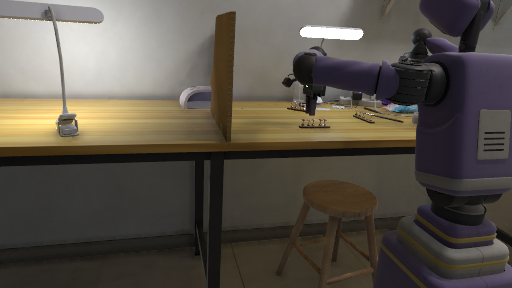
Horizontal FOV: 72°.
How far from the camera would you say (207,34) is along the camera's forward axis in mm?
1486

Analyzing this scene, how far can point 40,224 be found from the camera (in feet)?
5.11

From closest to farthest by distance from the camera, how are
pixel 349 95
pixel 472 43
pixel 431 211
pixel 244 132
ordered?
1. pixel 472 43
2. pixel 431 211
3. pixel 244 132
4. pixel 349 95

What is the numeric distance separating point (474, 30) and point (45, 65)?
1.44m

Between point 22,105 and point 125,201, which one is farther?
point 125,201

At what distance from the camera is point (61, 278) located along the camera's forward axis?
149.0cm

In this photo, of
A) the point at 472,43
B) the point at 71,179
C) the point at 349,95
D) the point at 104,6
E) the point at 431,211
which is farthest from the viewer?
the point at 349,95

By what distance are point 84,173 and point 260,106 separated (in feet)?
2.69

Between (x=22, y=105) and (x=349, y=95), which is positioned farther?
(x=349, y=95)

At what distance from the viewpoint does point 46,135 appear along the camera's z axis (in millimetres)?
950

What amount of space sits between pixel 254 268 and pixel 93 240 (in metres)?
0.76

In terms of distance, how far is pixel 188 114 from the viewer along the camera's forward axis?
1282 millimetres

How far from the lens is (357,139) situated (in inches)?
43.07

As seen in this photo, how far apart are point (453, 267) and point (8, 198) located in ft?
5.41

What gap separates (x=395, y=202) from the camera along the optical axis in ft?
6.61

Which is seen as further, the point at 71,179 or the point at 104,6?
the point at 71,179

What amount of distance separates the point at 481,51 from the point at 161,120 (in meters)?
1.69

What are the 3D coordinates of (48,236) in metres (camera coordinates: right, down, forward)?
(-0.932, 0.415, 1.582)

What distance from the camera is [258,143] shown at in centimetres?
100.7

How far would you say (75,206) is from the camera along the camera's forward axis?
157.1 centimetres

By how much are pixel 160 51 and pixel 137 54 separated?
0.304ft

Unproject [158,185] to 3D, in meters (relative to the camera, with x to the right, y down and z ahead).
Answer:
(-0.453, 0.193, 1.636)

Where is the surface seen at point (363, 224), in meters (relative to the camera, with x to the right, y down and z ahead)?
(0.608, 0.455, 1.992)
